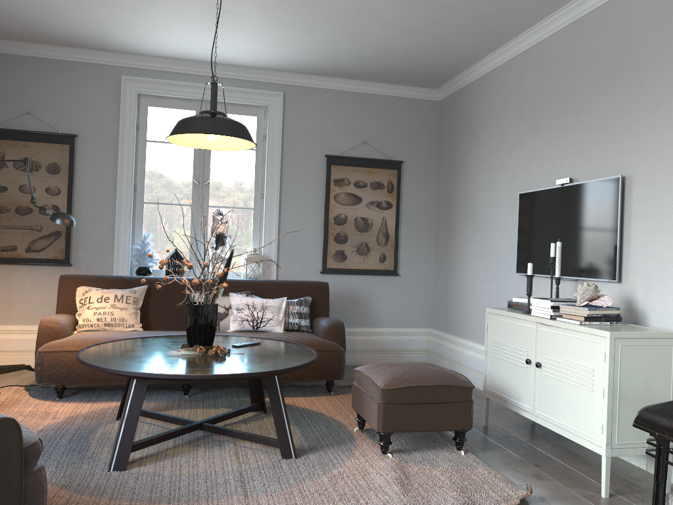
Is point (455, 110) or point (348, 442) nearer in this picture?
point (348, 442)

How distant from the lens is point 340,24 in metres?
4.24

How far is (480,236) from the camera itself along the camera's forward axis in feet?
16.3

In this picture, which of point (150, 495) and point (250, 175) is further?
point (250, 175)

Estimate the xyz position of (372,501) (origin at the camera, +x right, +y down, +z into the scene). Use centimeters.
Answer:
(16, 107, 248)

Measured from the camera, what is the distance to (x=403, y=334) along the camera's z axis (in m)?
5.77

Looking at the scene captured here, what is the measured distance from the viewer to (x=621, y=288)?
332 centimetres

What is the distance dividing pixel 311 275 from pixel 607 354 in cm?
327

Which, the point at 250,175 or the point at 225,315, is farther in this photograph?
the point at 250,175

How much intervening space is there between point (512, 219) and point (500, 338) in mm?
1229

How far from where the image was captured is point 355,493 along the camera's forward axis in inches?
101

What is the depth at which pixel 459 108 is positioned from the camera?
546 centimetres

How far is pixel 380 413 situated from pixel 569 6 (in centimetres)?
284

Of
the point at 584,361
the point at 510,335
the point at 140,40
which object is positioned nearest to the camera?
the point at 584,361

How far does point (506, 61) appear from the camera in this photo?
4.64 metres

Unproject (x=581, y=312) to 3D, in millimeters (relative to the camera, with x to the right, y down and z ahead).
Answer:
(1244, 324, 2953)

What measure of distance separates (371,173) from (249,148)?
94.1 inches

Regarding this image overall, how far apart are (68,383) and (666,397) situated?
11.4 feet

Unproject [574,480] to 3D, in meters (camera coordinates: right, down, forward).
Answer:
(1.16, 1.13, 2.85)

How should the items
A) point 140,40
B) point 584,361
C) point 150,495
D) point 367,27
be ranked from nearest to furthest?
point 150,495 → point 584,361 → point 367,27 → point 140,40

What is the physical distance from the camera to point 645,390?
270 cm

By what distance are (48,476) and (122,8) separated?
10.2ft

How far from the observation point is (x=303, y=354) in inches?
130
